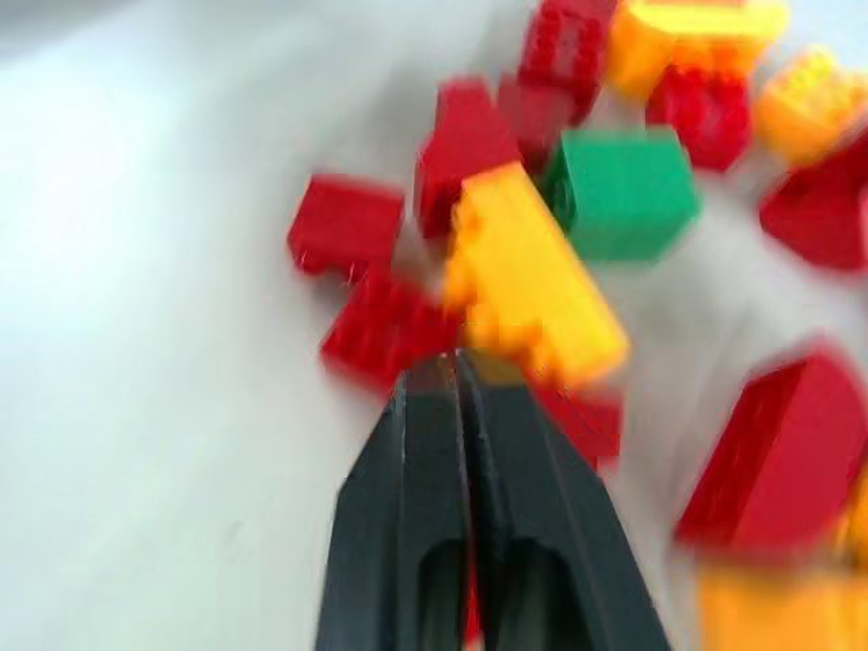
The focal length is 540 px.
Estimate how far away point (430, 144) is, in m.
0.14
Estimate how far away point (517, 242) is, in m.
0.13
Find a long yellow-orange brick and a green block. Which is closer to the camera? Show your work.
Long yellow-orange brick: pixel (529, 294), depth ≈ 12.0 cm
Green block: pixel (619, 190), depth ≈ 14.1 cm
Depths: 12.0 < 14.1
Closer to the camera: long yellow-orange brick
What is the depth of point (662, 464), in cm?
13.3
